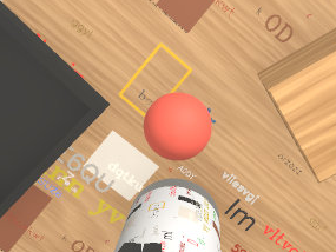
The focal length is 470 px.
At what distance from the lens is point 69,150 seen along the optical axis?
12.95 inches

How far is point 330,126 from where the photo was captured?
0.247m

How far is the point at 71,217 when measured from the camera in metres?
0.342

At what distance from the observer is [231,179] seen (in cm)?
32.4

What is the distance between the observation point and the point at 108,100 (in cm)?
31.8

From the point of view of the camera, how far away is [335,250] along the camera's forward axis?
0.331 meters

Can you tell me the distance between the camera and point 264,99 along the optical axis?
30.8cm

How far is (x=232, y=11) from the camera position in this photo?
0.296 meters

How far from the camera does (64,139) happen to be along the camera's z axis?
0.311m
